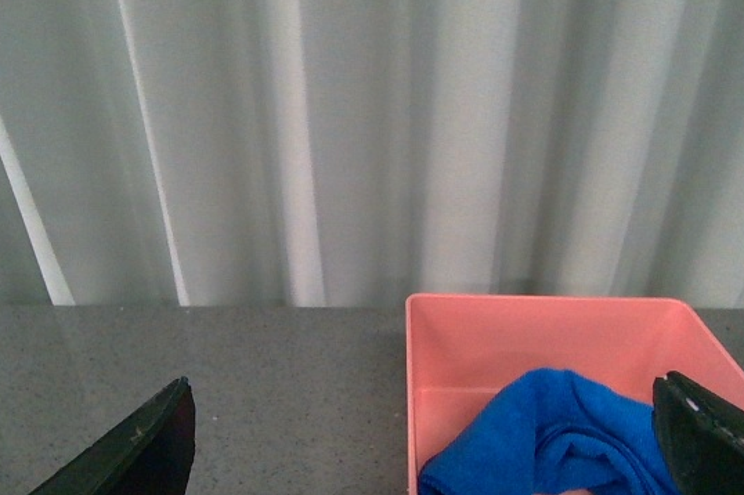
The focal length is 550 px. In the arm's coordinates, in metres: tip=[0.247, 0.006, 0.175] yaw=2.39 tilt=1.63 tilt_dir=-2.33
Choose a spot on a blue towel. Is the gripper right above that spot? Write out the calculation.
Blue towel: pixel (553, 474)
Where the gripper would land: below the image
Offset right in the image ≈ 0.133 m
Offset up in the image ≈ 0.231 m
Image right, in the arm's axes = (cos(yaw), sin(yaw)) = (cos(2.39), sin(2.39)) = (-0.731, 0.683)
Image up, in the arm's axes = (-sin(yaw), cos(yaw)) = (-0.683, -0.731)
Move = offset right × image right + offset up × image up = 0.133 × (-0.731, 0.683) + 0.231 × (-0.683, -0.731) = (-0.255, -0.078) m
New position = tip + move = (0.247, 0.006) + (-0.255, -0.078) = (-0.008, -0.072) m
Distance to move = √((-0.255)² + (-0.078)²) = 0.267 m
Lined up (within 0.02 m)? 0.267 ≥ 0.02, so no
